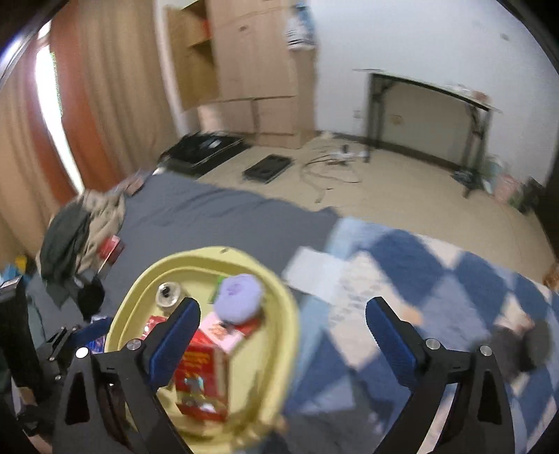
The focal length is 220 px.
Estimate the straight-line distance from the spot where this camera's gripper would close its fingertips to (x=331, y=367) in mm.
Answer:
165

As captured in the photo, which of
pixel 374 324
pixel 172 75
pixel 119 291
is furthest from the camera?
pixel 172 75

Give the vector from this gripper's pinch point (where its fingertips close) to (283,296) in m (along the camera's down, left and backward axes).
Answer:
(0.029, -0.002, -0.120)

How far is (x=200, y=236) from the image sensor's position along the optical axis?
1.342ft

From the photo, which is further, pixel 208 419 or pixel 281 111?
pixel 281 111

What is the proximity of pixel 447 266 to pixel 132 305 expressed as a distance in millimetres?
500

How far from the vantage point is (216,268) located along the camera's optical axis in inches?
12.39

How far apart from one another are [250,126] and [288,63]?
703 mm

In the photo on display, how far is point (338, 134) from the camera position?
1878 mm

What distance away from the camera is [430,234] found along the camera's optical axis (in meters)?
1.009

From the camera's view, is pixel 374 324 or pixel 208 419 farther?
pixel 208 419

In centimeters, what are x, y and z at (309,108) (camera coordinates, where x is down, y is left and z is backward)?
(-118.6, -25.3, -168.2)

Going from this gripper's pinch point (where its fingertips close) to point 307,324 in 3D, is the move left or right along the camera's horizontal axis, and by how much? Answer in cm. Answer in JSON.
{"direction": "right", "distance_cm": 3.4}

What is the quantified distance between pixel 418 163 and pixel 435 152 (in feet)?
0.788

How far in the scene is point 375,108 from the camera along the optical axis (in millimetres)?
1528

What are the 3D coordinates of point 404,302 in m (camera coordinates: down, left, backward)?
(0.087, -0.173, -0.259)

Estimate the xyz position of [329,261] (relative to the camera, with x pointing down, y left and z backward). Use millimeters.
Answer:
(33, -76, -328)

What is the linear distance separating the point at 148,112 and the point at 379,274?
2.025 m

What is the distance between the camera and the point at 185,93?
155.7 centimetres

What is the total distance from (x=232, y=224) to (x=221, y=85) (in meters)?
1.862

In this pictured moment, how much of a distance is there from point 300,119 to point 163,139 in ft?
4.129

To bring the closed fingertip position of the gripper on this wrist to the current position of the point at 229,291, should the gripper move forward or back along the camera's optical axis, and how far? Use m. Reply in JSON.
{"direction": "forward", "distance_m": 0.126}

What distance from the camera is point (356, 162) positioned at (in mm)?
1557

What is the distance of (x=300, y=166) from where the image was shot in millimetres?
1565

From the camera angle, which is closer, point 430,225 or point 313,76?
point 430,225

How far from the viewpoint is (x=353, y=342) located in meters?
0.242

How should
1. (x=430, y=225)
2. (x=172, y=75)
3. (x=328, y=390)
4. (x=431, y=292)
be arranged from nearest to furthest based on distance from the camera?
(x=328, y=390) → (x=431, y=292) → (x=430, y=225) → (x=172, y=75)
